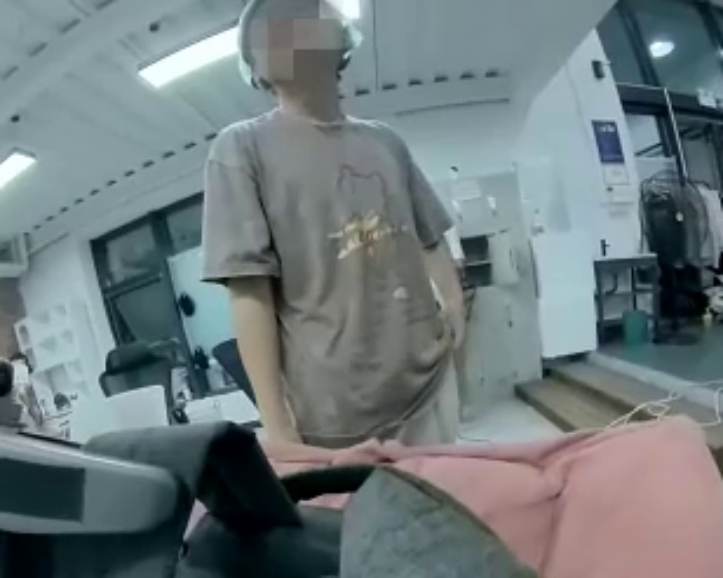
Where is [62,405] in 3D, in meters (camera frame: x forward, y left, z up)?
(3.168, 3.415, -1.070)

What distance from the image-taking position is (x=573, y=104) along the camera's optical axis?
342.0cm

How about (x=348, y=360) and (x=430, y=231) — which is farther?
(x=430, y=231)

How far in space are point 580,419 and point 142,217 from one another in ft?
15.453

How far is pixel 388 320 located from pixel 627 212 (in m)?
3.908

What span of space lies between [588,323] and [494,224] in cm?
118.6

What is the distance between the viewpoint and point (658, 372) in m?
1.992

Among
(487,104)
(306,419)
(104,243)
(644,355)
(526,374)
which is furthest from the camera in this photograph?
(104,243)

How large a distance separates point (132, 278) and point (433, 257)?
4277 mm

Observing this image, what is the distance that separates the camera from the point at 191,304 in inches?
154.69

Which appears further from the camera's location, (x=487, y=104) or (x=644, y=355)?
(x=487, y=104)

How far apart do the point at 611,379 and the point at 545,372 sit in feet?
2.491

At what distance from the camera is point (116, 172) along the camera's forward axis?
11.198ft

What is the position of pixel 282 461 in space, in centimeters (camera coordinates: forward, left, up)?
(38.7, 9.7, -20.4)

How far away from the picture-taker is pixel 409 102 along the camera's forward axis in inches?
135.05

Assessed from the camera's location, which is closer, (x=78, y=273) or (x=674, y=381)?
(x=674, y=381)

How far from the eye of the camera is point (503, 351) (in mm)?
2964

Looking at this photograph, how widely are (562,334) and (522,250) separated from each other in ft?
2.651

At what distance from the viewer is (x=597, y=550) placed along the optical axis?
0.595ft

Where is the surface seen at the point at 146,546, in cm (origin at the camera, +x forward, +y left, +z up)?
(9.7, 8.4, -9.1)

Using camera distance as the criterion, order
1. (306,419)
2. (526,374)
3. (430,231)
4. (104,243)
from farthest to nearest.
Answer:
(104,243) > (526,374) > (430,231) > (306,419)

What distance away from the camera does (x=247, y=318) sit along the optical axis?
0.592 metres

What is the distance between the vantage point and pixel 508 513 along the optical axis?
24.9 cm
